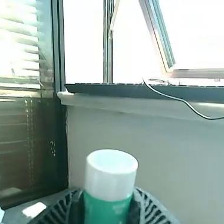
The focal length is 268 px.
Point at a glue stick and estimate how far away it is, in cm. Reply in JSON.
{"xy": [107, 219], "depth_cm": 11.1}
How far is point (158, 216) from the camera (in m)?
0.101
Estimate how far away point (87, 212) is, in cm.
11.5
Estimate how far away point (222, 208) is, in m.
0.458
